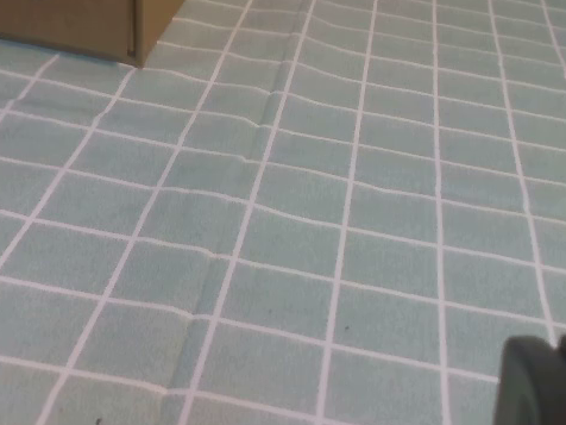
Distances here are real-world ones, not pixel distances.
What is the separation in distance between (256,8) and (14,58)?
187mm

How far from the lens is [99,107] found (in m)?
0.410

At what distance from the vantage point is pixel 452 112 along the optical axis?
46.2 centimetres

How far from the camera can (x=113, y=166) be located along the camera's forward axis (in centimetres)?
36.9

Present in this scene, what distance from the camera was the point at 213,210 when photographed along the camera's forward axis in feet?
1.152

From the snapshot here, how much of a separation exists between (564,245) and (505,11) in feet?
1.004

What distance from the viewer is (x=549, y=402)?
0.284 ft

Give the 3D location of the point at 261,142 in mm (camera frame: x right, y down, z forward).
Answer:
(-12, -39, 406)

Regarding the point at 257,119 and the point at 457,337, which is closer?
the point at 457,337

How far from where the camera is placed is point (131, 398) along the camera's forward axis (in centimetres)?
25.9

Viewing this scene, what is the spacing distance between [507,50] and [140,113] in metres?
0.290

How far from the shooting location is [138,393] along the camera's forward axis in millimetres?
261

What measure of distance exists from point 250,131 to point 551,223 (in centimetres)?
17.1

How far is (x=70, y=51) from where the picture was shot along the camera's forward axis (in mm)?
453

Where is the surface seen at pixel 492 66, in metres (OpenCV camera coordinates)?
(0.150, -0.104, 0.523)

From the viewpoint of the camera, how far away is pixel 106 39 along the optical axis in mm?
441

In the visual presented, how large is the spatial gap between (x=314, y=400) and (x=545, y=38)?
41.5 centimetres

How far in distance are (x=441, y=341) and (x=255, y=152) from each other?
152mm

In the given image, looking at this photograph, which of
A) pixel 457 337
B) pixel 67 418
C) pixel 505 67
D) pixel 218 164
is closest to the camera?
pixel 67 418

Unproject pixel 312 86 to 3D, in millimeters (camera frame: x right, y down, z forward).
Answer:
(19, -81, 464)

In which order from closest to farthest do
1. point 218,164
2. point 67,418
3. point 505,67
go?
point 67,418, point 218,164, point 505,67

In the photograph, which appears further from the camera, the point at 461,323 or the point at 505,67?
the point at 505,67

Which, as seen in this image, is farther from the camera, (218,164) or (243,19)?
(243,19)
